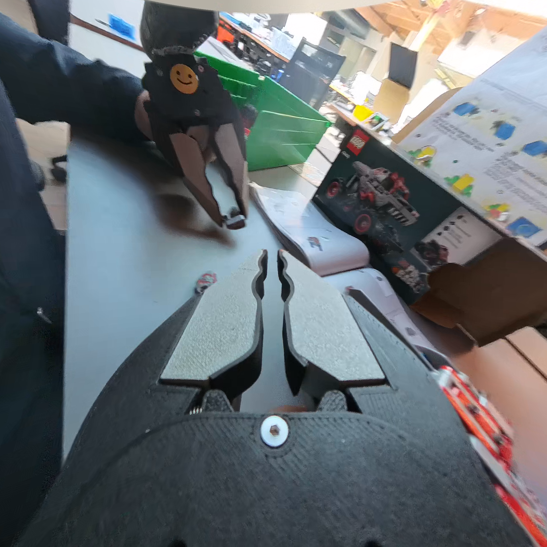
Depth to the spot at (500, 209), please.
A: 23 centimetres
B: 86 centimetres
C: 56 centimetres
D: 36 centimetres
D

What depth does the camera see the spot at (152, 315) at?
A: 18 centimetres
B: 32 centimetres
A

I'd like the distance from the camera to the spot at (130, 148).
A: 31 centimetres
B: 51 centimetres
A

How far into the scene is the spot at (55, 44), counting from the camera?
A: 48 centimetres
B: 26 centimetres
C: 14 centimetres
B

Which is nearer to us in this shot, the spot at (380, 342) or the spot at (529, 227)?
A: the spot at (380, 342)
B: the spot at (529, 227)
A

Calculate the distance from the spot at (500, 209) to the spot at (152, 315).
A: 26 centimetres
B: 51 centimetres
B

What's the depth to the spot at (178, 358)?
A: 17 centimetres
B: 7 centimetres
C: 11 centimetres
D: 4 centimetres
B

